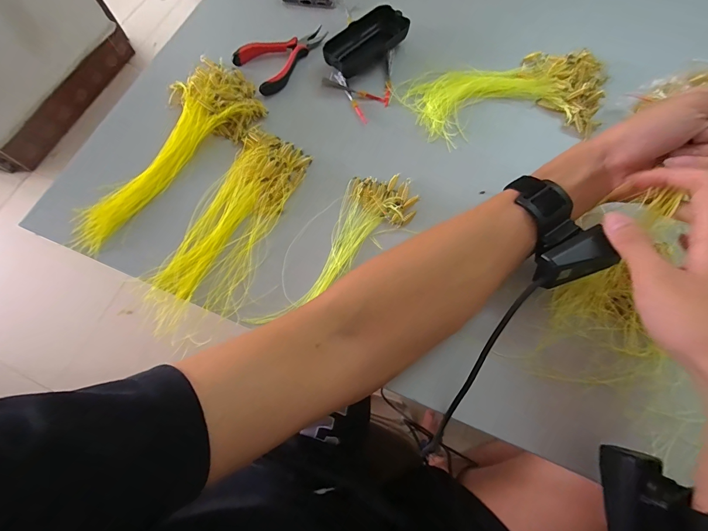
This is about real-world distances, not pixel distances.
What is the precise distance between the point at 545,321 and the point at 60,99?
1.55 m

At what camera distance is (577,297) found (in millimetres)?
313

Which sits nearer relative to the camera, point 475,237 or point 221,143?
point 475,237

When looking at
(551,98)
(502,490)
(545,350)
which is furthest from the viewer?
(502,490)

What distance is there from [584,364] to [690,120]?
20.9 centimetres

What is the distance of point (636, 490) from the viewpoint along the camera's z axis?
0.22 meters

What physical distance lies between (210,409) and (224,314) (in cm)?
14.2

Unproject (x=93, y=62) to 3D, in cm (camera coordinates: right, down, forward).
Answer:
(-92.0, -71.7, 117.7)

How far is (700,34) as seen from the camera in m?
0.69

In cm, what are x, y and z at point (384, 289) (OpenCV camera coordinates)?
(2.3, 1.8, 25.0)

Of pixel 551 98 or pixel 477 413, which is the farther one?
pixel 551 98

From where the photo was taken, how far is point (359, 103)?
390mm

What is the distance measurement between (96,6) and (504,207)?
1403 millimetres

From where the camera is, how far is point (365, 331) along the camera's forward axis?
0.24m

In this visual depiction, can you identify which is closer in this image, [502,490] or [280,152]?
[280,152]

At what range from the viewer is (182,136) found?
14.18 inches

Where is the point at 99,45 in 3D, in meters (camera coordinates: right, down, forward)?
(-0.877, -0.758, 1.147)

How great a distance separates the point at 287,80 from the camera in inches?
15.90

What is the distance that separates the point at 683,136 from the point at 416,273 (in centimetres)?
23.4

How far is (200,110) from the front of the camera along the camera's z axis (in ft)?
1.19

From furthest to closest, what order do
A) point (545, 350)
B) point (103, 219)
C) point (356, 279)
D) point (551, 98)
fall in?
point (551, 98)
point (103, 219)
point (545, 350)
point (356, 279)

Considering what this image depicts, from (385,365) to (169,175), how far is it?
30.1 cm

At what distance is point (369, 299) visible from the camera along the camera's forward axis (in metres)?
0.25
